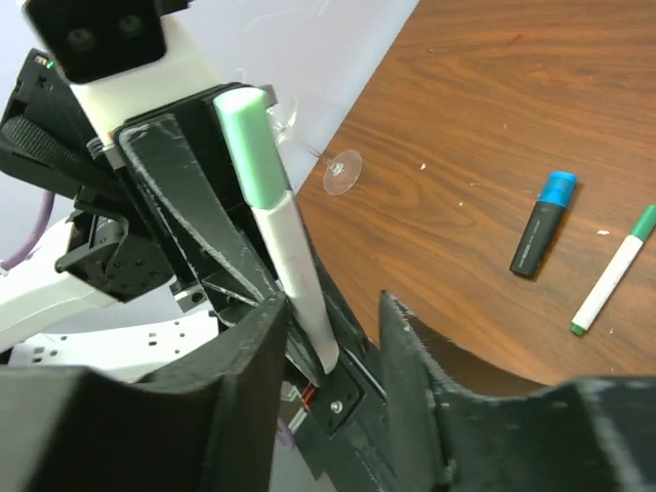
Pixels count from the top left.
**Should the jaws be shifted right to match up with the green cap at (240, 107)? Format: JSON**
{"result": false}

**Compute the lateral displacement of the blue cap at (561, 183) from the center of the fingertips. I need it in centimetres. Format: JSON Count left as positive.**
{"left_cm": -21.3}

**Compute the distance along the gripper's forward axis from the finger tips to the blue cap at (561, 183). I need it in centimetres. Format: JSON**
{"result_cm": 20.9}

